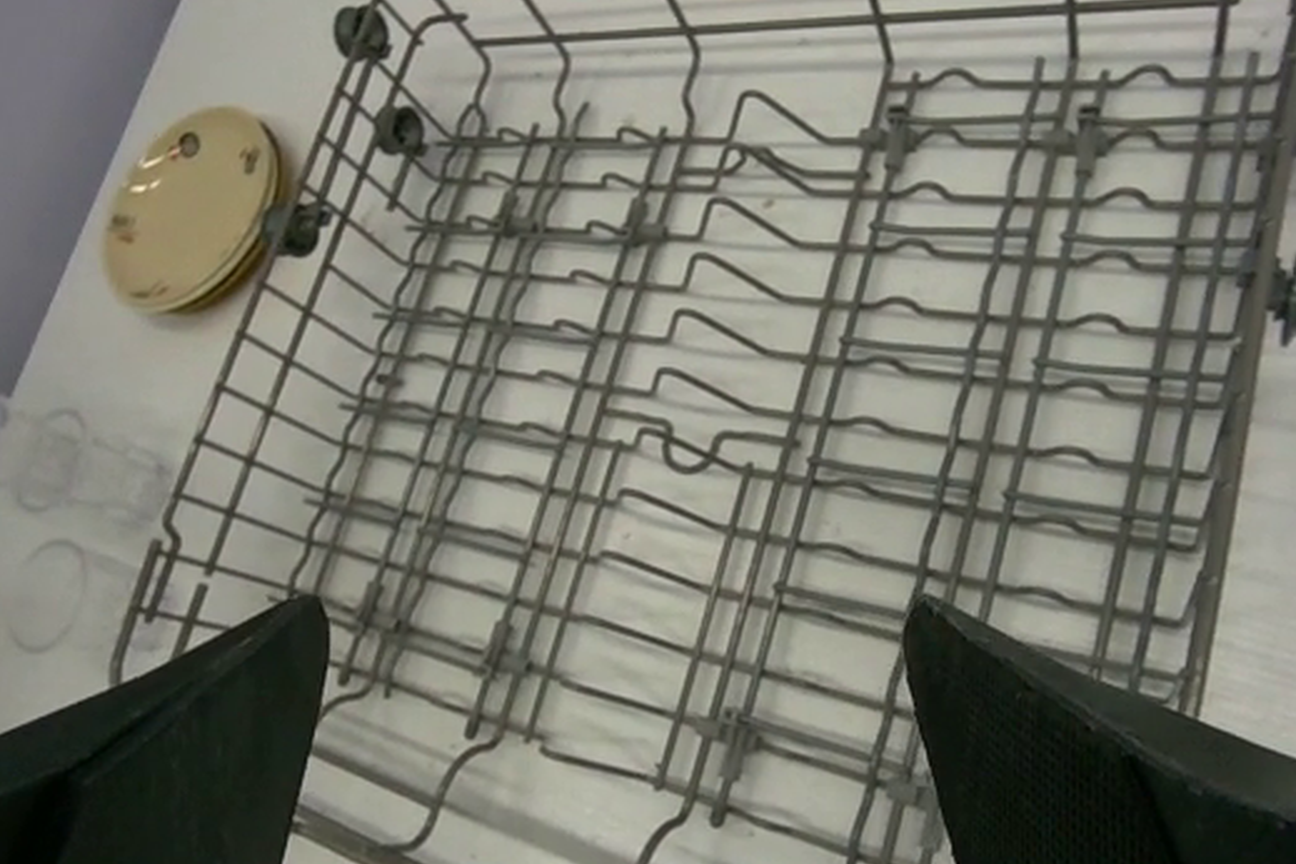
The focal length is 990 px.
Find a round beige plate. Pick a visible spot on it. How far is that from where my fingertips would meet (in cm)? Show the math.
Where the fingertips would meet: pixel (607, 590), depth ≈ 14.9 cm
Round beige plate: pixel (188, 206), depth ≈ 68.1 cm
Ahead = object depth - fingertip depth = 68.1 - 14.9 = 53.2 cm
Right of the fingertips ≈ -29.8 cm
Down from the fingertips ≈ -20.4 cm
Total distance = sqrt(ahead^2 + right^2 + down^2) = sqrt(53.2^2 + (-29.8)^2 + (-20.4)^2) = 64.3 cm
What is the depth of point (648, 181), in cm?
52.6
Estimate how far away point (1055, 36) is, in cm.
45.1
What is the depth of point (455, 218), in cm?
58.3
